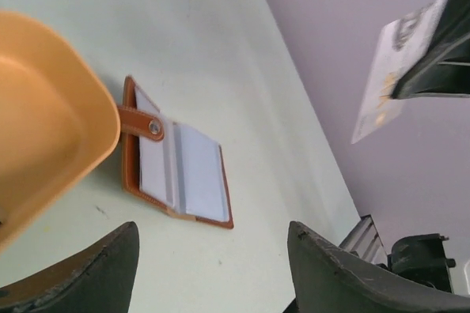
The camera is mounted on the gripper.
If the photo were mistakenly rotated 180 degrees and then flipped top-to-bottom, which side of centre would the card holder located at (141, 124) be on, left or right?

Right

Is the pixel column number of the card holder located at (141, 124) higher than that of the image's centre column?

No

